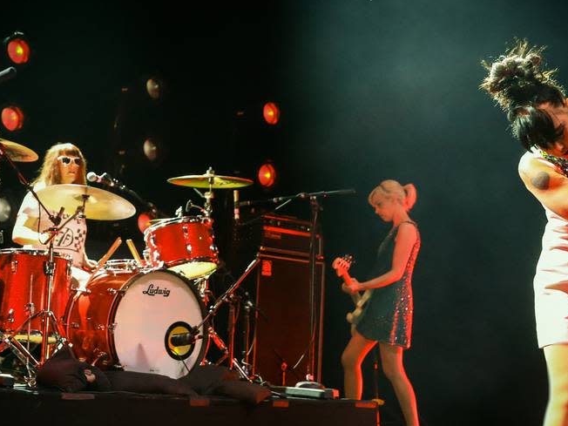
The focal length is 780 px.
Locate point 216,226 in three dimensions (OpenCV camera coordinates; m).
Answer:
(-0.72, 0.15, 8.36)

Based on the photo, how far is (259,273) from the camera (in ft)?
24.7

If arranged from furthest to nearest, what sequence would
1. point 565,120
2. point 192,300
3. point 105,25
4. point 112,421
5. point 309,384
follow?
point 105,25, point 192,300, point 309,384, point 112,421, point 565,120

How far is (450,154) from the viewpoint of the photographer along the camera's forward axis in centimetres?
901

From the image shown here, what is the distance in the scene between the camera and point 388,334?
6.05 metres

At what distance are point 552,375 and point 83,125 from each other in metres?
6.68

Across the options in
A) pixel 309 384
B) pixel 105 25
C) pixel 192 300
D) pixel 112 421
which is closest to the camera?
pixel 112 421

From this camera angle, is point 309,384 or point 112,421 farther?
point 309,384

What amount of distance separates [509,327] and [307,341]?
7.97ft

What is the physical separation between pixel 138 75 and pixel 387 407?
4621mm

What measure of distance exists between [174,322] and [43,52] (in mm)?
3795

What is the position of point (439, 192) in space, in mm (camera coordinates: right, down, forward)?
(1820, -244, 9088)

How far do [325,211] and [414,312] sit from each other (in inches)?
64.2

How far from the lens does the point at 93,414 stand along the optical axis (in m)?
3.82

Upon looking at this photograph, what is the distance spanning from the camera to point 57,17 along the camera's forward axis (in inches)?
323

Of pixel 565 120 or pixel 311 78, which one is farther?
pixel 311 78

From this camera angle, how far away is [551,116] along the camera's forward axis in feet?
9.07

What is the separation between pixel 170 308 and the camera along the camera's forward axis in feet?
19.1

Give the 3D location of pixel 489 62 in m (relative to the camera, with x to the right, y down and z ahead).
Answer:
(2.24, -1.64, 8.52)

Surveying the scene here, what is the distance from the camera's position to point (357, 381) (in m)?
6.19

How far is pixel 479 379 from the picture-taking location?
8.76 meters

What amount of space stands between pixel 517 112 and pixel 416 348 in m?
6.58
